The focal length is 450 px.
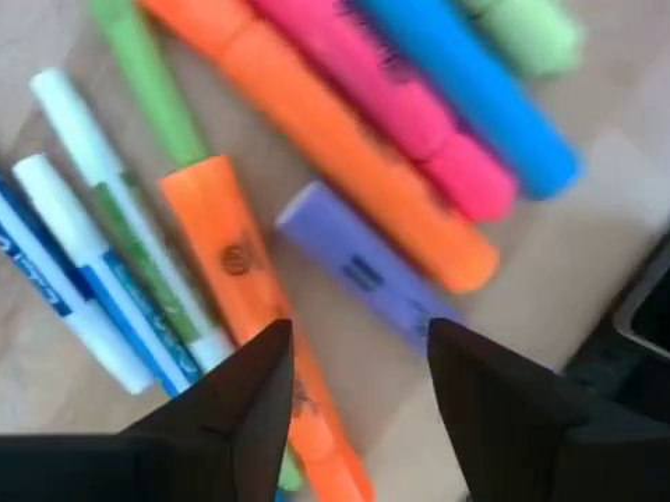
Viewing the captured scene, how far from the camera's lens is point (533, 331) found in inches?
6.63

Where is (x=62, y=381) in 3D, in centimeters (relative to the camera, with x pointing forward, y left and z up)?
(13.2, 8.3, -4.0)

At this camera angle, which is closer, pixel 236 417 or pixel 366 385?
pixel 236 417

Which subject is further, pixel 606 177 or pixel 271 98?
pixel 606 177

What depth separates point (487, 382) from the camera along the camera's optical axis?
0.077 metres

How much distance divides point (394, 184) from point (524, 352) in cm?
8.7

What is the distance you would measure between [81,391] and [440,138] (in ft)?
0.432

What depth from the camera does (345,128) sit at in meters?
0.123

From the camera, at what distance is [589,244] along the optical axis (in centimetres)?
16.7

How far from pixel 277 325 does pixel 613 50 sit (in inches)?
5.72

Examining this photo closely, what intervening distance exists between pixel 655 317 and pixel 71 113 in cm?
19.6

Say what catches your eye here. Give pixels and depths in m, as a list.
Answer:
- purple marker [360,265]: 0.135 m
- orange marker [247,301]: 0.130 m

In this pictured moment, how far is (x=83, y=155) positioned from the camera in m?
0.118

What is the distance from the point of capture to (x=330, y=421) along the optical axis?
14.7 cm

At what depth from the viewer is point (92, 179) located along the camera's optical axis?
4.70 inches

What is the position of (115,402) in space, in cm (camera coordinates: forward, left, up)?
(13.7, 6.9, -4.8)

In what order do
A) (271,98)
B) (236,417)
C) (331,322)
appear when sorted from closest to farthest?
(236,417)
(271,98)
(331,322)

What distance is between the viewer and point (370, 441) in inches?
6.36
